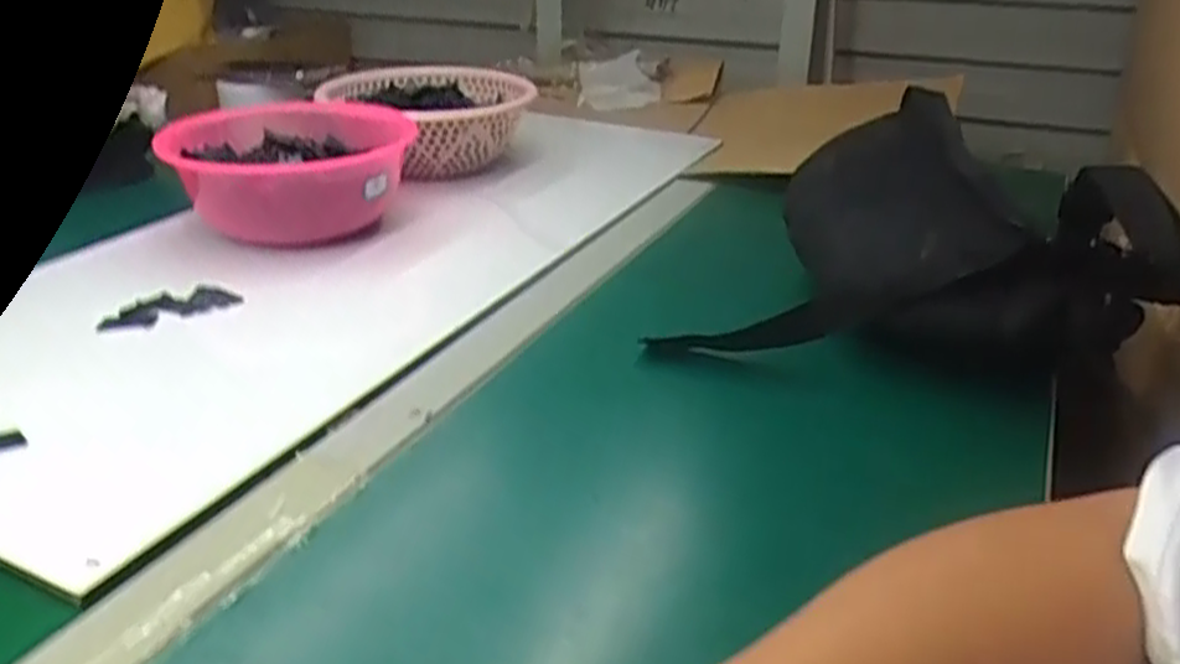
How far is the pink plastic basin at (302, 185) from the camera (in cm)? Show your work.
Edge pixels: (151, 139), (417, 139)
Physical size: about 21.4 cm
Size in the image = 417 - 151 = 266 px
Focal length: about 910 px
Depth = focal length * physical size / size in the image = 910 * 21.4 / 266 = 73.2 cm
